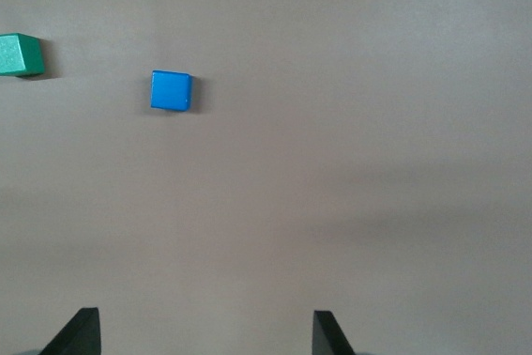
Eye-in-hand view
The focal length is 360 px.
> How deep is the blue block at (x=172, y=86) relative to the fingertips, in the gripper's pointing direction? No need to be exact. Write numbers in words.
three hundred forty-six millimetres
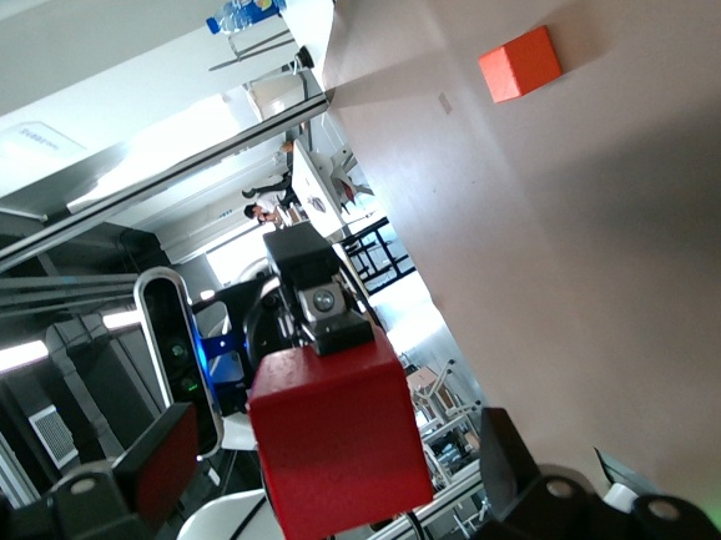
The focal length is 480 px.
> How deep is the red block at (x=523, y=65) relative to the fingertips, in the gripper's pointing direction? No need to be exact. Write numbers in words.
two hundred ninety-three millimetres
